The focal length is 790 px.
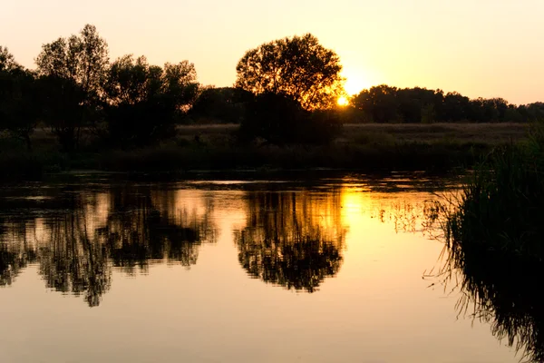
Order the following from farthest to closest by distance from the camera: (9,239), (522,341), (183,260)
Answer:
(9,239)
(183,260)
(522,341)

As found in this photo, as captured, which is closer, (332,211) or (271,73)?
(332,211)

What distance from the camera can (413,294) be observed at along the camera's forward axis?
1341cm

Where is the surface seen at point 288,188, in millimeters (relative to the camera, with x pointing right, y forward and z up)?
(809, 38094, -328)

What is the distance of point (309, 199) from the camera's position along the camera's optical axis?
3181 cm

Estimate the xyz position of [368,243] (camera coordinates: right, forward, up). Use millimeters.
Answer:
(2350, 19219, -1512)

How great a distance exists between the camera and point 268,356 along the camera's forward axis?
9.72 m

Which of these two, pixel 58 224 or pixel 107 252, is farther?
pixel 58 224

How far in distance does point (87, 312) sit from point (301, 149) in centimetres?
4611

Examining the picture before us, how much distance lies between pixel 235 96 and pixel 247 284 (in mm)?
54085

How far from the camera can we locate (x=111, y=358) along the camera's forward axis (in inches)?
380

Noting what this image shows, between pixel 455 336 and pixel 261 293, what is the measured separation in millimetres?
3836

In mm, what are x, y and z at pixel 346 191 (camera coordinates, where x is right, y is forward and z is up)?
(3381, 35688, -471)

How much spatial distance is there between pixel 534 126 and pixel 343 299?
23.0 feet

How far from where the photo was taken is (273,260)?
659 inches

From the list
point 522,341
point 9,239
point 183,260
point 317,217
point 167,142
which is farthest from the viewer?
point 167,142

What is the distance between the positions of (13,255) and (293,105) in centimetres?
5032

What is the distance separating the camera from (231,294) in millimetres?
13477

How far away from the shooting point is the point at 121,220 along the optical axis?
2430 centimetres

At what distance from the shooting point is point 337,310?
1210 centimetres

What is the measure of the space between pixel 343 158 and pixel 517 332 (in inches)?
1841

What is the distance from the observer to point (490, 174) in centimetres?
1828
